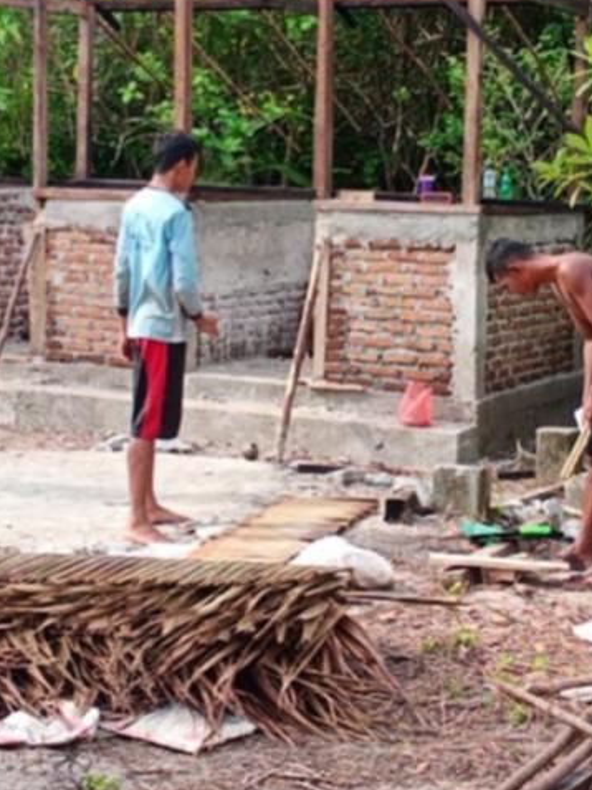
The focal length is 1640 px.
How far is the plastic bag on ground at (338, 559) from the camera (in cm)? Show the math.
Endpoints: (302, 549), (395, 581)
Real size ≈ 37.6 cm
Apparent size = √((395 − 302)² + (581 − 549)²) = 98 px
Depth = focal length × real size / apparent size = 1640 × 37.6 / 98 = 629.2 cm
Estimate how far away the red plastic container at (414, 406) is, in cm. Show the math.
Endpoints: (416, 379), (416, 428)
Real size ≈ 27.8 cm
Apparent size = 428 − 379 = 49 px
Depth = focal length × real size / apparent size = 1640 × 27.8 / 49 = 930.4 cm
